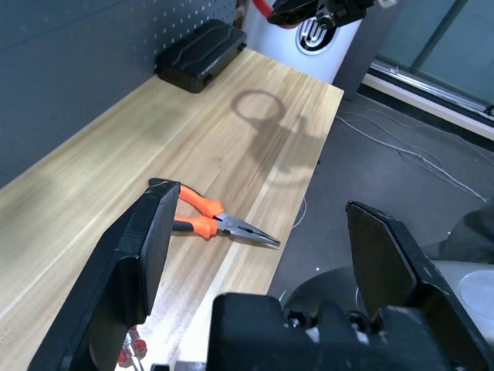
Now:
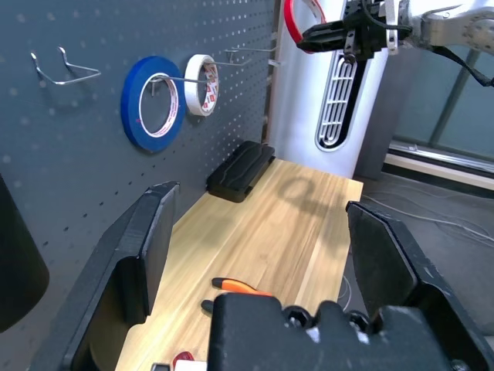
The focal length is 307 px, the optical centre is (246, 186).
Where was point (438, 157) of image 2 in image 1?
[415, 84]
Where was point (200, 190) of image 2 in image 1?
[146, 70]
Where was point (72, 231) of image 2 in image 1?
out of view
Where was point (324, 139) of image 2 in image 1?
[306, 38]
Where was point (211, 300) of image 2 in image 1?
hidden
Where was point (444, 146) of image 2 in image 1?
[424, 73]
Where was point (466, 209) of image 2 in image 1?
[429, 141]
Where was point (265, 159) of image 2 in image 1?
[233, 45]
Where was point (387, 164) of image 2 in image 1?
[364, 85]
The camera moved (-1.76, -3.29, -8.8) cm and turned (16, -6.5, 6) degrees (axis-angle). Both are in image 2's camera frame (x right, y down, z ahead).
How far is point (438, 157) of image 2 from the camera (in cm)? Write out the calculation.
Same point in image 1: (415, 84)
Lens distortion: small
With the camera's turn undone = (415, 84) rotated by (-16, 6.5, -6) degrees = (444, 151)
Parallax in x = 444 - 438 = 6 px, too small to triangulate
Depth ≈ 185.4 cm
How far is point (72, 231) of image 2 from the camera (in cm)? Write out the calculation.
Same point in image 1: out of view, so can't triangulate
Depth ≈ 32.3 cm
